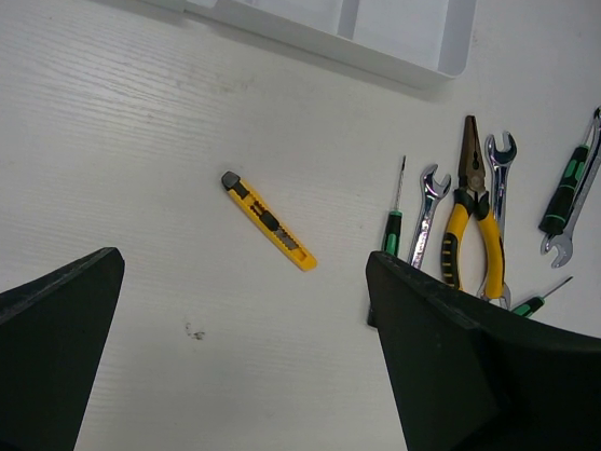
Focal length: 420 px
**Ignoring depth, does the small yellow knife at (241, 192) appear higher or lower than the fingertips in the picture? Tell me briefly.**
The small yellow knife at (241, 192) is higher in the picture.

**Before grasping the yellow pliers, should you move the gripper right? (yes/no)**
Yes

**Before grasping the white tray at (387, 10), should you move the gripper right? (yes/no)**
Yes

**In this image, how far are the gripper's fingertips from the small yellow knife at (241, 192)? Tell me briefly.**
0.167 meters away.

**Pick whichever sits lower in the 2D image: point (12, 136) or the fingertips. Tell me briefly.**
In the 2D image, the fingertips appear lower than point (12, 136).

